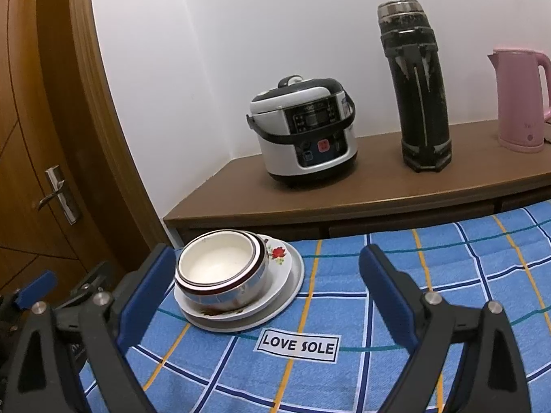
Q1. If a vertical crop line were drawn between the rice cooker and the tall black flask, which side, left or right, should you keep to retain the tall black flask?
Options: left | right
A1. right

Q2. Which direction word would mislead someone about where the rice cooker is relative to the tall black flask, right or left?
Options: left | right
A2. right

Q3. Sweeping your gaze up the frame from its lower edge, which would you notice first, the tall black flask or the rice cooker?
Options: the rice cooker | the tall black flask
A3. the rice cooker

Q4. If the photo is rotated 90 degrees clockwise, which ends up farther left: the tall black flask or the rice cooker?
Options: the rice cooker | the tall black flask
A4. the rice cooker

